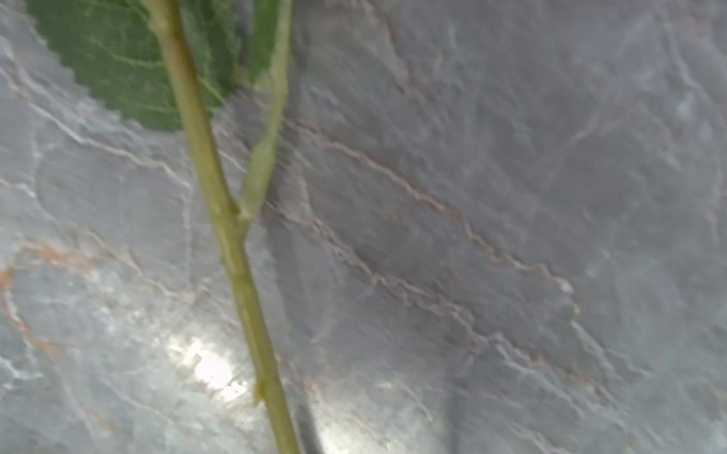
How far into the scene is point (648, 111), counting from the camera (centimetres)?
8.4 centimetres
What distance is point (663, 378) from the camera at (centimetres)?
9.4 centimetres
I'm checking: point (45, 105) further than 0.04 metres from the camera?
yes
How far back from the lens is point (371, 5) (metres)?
0.080 metres
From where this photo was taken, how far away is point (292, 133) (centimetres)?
8.3 centimetres
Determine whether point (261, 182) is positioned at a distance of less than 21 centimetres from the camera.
yes
